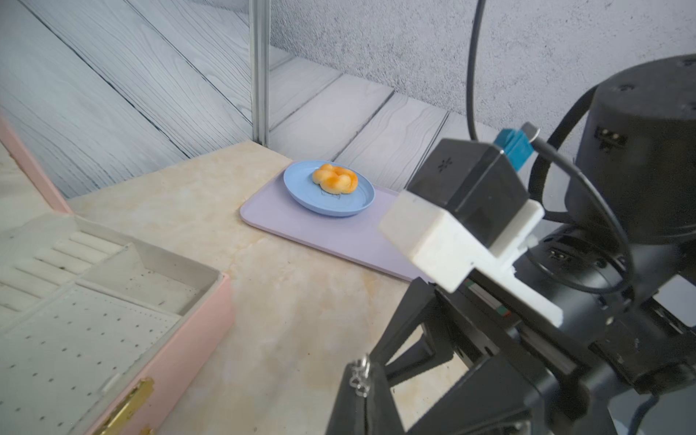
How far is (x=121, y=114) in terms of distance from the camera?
0.414 m

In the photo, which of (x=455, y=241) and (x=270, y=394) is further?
(x=270, y=394)

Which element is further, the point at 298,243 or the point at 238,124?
the point at 238,124

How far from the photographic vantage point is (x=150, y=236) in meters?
0.351

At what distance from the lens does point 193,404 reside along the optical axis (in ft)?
0.715

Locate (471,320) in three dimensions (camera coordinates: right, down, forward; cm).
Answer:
(6.2, 4.9, 11.9)

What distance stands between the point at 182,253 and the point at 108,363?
18.9cm

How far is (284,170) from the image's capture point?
0.572m

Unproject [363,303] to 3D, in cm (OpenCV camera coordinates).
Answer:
(2.3, 11.7, 34.6)

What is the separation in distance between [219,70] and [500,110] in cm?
59.9

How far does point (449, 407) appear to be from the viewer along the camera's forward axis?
0.331ft

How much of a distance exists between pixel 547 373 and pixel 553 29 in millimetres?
570

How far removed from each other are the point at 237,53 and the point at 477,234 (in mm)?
663

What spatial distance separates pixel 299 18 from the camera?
1.901ft

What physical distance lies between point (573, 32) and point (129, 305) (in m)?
0.709

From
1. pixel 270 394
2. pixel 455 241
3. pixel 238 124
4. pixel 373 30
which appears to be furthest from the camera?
pixel 238 124

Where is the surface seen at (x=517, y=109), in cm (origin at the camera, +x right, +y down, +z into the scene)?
(34.8, -20.6, 50.2)

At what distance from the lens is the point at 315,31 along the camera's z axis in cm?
58.0

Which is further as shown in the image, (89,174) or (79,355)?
(89,174)

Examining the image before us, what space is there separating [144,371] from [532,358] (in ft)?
0.761

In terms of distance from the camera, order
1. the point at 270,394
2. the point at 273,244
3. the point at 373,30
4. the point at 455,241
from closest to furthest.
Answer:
the point at 455,241
the point at 270,394
the point at 273,244
the point at 373,30

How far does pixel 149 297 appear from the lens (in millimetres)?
247

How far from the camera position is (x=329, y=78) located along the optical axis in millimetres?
608
